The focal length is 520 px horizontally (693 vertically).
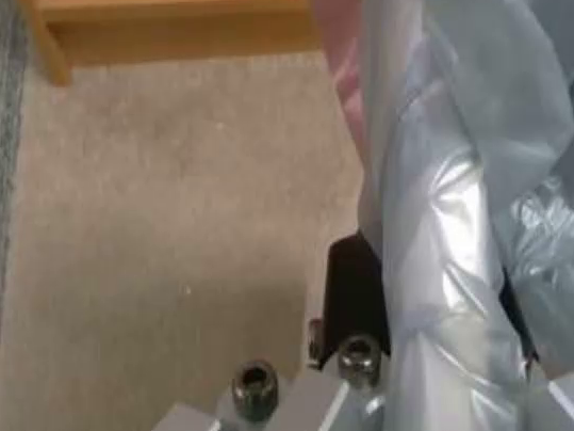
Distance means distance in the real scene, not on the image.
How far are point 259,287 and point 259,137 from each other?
0.349ft

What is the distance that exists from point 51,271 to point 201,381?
13.6cm

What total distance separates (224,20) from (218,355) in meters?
0.215

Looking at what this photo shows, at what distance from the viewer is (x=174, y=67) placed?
1.626ft

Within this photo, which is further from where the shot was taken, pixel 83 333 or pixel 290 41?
pixel 290 41

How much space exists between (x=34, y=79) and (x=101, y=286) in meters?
0.165

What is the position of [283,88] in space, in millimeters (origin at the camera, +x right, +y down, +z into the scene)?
(-1, -89, 491)

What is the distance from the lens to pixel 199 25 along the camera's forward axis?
0.470 metres

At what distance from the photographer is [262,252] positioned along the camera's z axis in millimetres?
437

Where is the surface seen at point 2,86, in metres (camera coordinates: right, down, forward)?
(-0.244, -0.084, 0.489)

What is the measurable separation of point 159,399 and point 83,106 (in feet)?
0.686

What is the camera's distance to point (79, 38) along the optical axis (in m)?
0.469

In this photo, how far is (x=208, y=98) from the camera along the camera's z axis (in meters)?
0.485

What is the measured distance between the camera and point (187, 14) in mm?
444

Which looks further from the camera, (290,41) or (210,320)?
(290,41)

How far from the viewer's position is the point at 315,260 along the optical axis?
1.431 ft

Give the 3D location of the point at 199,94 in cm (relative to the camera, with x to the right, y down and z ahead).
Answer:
(-7.6, -8.2, 48.7)

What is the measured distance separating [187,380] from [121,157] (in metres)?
0.158

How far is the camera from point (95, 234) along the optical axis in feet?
1.447

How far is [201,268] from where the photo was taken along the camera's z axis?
43.1 centimetres
